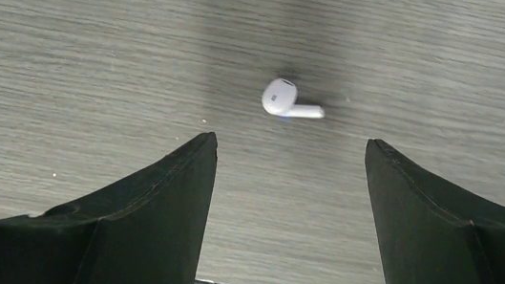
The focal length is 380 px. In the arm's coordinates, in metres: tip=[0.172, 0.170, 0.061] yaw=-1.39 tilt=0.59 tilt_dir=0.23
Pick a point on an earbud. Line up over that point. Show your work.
Earbud: at (279, 98)
Where the gripper would land: (293, 116)
Gap right in the image: about -0.007 m
Gap up in the image: about 0.010 m
Image right, in the arm's axes = (cos(yaw), sin(yaw)) = (cos(-1.39), sin(-1.39)) = (0.180, -0.984)
Image up, in the arm's axes = (-sin(yaw), cos(yaw)) = (0.984, 0.180)
Move = gap right * image right + gap up * image up = -0.007 * (0.180, -0.984) + 0.010 * (0.984, 0.180) = (0.009, 0.009) m
Target = tip + move = (0.172, 0.170) + (0.009, 0.009) = (0.181, 0.179) m
Distance to move = sqrt(0.009^2 + 0.009^2) = 0.013 m
Lined up before the move (within 0.02 m)? 0.013 < 0.02, so yes
